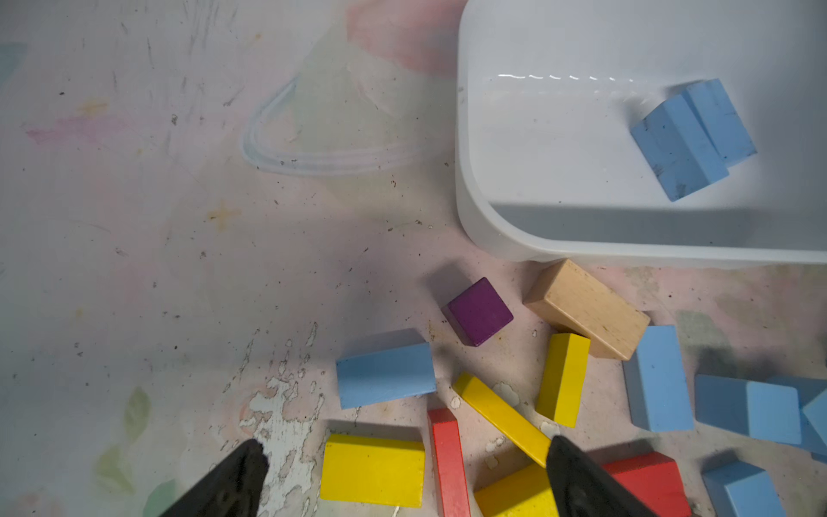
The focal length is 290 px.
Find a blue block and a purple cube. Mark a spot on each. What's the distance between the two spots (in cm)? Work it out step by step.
Blue block: at (653, 370), depth ≈ 18.5 cm
Purple cube: at (478, 313), depth ≈ 17.5 cm
Difference in the image plane ≈ 12.0 cm
Depth difference = 18.5 − 17.5 = 1.0 cm
Distance = √(difference in the image plane² + depth difference²) = √(12.0² + 1.0²) = 12.0 cm
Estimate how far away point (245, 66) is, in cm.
23.3
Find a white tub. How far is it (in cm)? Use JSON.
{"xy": [567, 69], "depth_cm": 22.1}
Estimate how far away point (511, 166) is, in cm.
21.9
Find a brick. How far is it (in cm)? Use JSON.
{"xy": [564, 375], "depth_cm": 17.4}
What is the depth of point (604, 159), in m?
0.222
